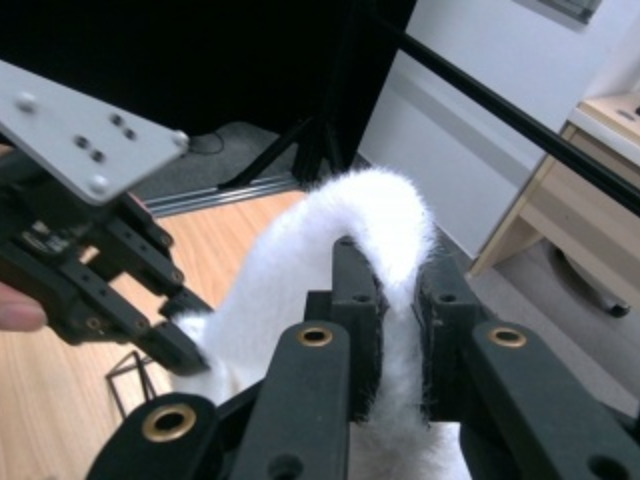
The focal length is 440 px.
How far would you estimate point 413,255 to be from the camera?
0.10 metres

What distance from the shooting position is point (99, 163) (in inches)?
6.41

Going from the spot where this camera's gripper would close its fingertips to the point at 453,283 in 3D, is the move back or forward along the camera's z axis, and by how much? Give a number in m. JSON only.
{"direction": "back", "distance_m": 0.026}

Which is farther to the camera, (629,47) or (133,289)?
(629,47)

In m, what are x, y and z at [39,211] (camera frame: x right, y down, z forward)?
(-0.112, -0.012, 0.181)

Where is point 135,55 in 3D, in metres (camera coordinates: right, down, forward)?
(-0.582, -0.586, 1.410)

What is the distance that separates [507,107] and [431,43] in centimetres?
55.7

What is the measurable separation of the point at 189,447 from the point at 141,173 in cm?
14.3

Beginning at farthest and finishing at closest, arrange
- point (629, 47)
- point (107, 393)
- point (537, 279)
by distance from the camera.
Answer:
point (537, 279), point (629, 47), point (107, 393)

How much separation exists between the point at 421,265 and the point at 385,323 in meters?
0.02

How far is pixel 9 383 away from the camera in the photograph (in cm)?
43.4

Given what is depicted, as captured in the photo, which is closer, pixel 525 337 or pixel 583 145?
pixel 525 337

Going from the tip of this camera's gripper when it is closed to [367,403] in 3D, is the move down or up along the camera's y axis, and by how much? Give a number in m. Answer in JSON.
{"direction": "down", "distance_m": 0.024}

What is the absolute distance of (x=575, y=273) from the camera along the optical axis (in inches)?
70.55

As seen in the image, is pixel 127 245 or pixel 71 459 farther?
pixel 71 459

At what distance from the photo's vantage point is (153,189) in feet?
5.13

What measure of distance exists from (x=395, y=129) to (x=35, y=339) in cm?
150.0

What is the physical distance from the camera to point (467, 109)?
1454mm

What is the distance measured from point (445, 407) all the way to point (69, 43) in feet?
5.02

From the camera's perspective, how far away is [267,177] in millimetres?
1803

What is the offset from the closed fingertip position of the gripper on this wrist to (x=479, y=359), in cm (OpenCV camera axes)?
(0.9, 1.0, -4.4)

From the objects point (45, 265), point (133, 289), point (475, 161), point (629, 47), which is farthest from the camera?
point (475, 161)

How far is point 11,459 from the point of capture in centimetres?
39.0

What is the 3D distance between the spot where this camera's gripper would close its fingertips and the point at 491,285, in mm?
1645

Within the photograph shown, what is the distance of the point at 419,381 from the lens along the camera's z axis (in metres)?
0.09

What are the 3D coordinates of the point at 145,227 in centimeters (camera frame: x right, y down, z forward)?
(-9.2, -0.7, 23.7)

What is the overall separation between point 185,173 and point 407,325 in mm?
1686
